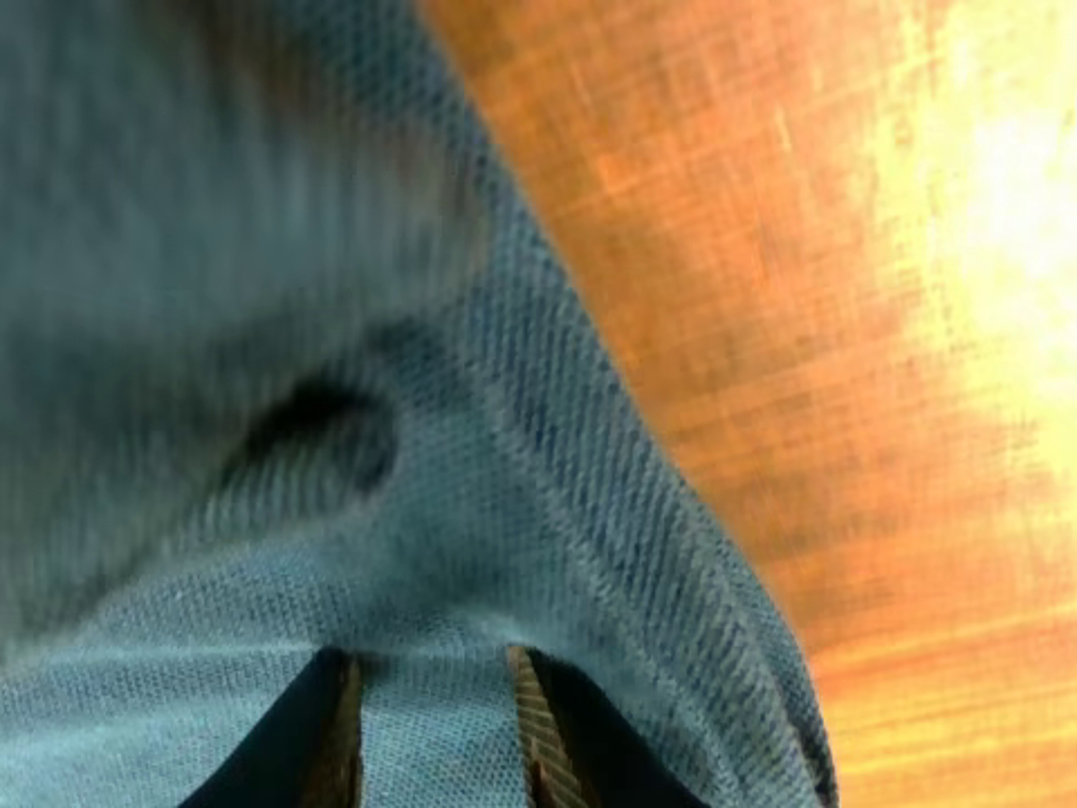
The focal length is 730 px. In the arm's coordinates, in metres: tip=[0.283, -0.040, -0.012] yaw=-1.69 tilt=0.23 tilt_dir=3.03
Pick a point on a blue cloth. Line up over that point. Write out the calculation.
Blue cloth: pixel (191, 423)
Where the gripper would land: (456, 669)
Offset right in the image: about -0.024 m
Offset up in the image: about 0.043 m
Image right, in the arm's axes = (cos(yaw), sin(yaw)) = (cos(-1.69), sin(-1.69)) = (-0.119, -0.993)
Image up, in the arm's axes = (-sin(yaw), cos(yaw)) = (0.993, -0.119)
Move = offset right * image right + offset up * image up = -0.024 * (-0.119, -0.993) + 0.043 * (0.993, -0.119) = (0.046, 0.019) m
Goal = tip + move = (0.283, -0.040) + (0.046, 0.019) = (0.329, -0.021) m
Length of the move = sqrt(0.046^2 + 0.019^2) = 0.050 m
Lined up before moving (within 0.02 m)? 0.050 >= 0.02, so no
